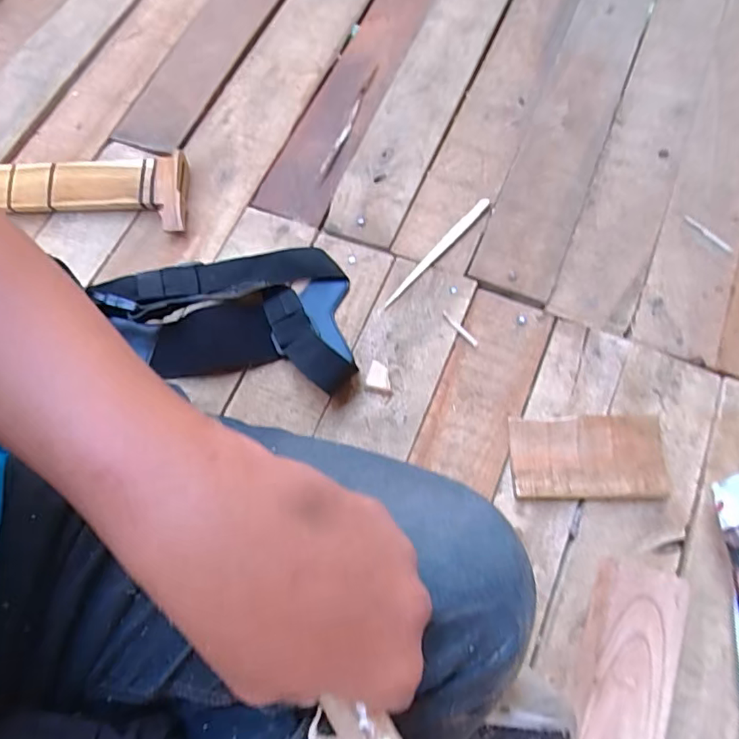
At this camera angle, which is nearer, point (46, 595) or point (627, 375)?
point (46, 595)

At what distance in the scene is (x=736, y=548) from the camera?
1.383 ft

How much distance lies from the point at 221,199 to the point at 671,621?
1.950 ft

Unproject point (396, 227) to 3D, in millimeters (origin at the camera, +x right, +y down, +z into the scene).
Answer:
(30, -157, 587)

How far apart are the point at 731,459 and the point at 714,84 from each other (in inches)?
18.41

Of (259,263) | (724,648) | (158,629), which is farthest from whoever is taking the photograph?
(259,263)

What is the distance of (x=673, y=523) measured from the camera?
0.473m

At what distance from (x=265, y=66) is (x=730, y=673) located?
0.795 meters

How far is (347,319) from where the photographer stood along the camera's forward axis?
0.549 metres

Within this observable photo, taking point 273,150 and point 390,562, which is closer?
point 390,562

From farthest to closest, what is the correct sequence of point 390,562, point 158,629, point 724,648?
point 724,648 → point 158,629 → point 390,562

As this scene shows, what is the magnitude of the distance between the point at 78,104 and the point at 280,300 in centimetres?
38.4

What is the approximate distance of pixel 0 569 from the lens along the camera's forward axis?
304 millimetres

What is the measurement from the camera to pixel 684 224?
587 mm

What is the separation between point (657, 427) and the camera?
1.618 ft

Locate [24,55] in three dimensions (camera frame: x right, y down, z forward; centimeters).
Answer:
(-43.7, -39.9, 67.3)

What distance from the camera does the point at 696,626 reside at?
0.440 metres

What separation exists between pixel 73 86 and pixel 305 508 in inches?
27.78

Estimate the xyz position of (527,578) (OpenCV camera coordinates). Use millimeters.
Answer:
(83, 110, 279)

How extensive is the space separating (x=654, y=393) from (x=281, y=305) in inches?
14.85

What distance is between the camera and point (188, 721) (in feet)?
0.941

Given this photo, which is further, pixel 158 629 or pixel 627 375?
pixel 627 375

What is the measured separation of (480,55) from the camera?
670 millimetres
